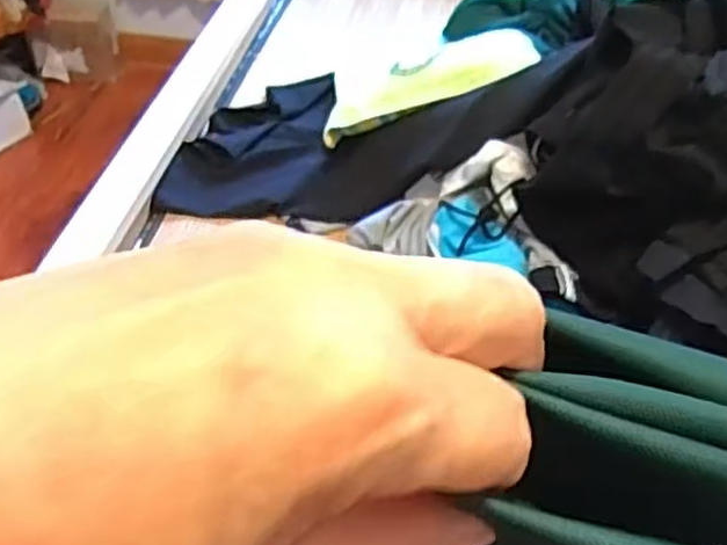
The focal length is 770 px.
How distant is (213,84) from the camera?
1096 millimetres

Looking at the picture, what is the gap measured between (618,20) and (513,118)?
0.551 ft

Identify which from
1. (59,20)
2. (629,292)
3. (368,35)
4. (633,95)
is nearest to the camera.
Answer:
(633,95)

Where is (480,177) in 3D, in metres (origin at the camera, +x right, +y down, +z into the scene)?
(0.127, -0.103, 0.830)

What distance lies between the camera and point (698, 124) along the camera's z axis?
0.64m

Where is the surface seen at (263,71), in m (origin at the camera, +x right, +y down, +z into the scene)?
(-0.151, -0.306, 1.176)

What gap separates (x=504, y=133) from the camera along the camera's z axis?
834 millimetres

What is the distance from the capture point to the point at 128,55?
69.31 inches

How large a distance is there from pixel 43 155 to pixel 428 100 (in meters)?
1.11

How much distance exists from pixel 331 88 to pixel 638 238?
559 mm

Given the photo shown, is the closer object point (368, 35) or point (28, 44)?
point (368, 35)

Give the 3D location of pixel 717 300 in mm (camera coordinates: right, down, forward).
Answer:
(310, 25, 661)

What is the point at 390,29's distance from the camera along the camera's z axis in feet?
4.31

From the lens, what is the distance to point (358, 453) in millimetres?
121

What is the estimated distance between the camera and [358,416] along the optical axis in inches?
4.73

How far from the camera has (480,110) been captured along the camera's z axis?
0.86 m

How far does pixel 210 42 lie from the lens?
1130 millimetres

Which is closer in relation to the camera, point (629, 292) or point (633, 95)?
point (633, 95)

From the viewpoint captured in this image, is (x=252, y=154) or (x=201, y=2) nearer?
(x=252, y=154)

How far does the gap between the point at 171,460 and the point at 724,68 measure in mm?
645

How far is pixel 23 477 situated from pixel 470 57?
0.84 m

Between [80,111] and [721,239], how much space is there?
1.45 m

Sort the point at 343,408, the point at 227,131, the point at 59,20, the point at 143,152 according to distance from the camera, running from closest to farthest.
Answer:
the point at 343,408 < the point at 143,152 < the point at 227,131 < the point at 59,20
